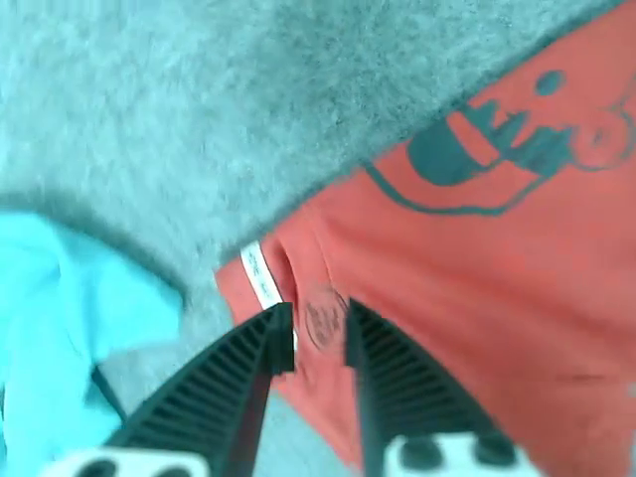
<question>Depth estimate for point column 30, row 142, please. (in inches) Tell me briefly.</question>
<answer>I'd say 9.4 inches.</answer>
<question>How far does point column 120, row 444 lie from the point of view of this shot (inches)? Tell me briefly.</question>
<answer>About 3.1 inches.</answer>
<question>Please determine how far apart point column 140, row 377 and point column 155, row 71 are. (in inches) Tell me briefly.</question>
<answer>Looks like 6.5 inches.</answer>
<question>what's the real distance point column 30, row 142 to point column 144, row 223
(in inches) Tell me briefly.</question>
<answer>I'd say 2.9 inches.</answer>
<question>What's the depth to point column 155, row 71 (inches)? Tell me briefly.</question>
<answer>The depth is 8.8 inches.</answer>
